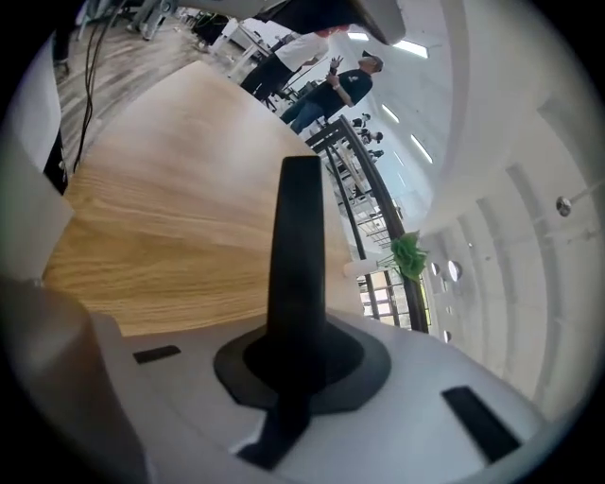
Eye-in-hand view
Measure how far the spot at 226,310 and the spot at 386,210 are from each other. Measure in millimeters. 835 mm
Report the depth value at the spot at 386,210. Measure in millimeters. 729 mm
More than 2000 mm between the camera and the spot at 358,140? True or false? false
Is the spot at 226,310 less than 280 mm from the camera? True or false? true
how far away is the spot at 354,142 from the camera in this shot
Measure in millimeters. 883 mm
